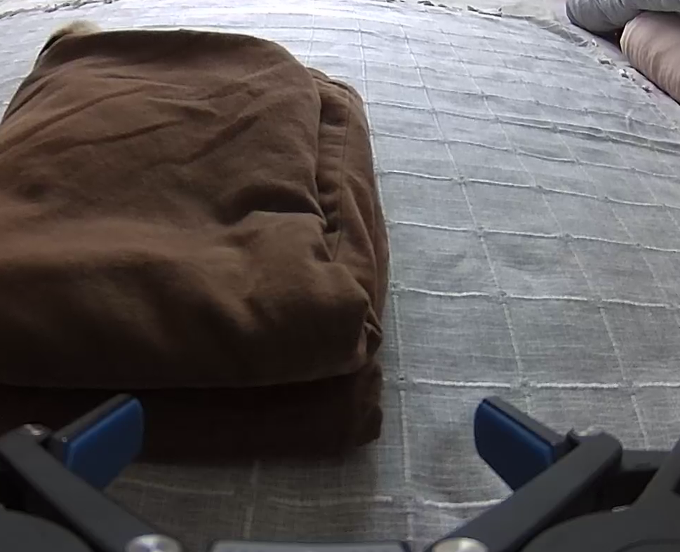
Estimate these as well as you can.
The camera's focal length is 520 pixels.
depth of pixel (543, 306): 0.318 meters
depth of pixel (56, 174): 0.242 meters
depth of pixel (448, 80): 0.602 meters
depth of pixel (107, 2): 0.845 meters
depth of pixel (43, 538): 0.051 meters
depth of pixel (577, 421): 0.254 meters
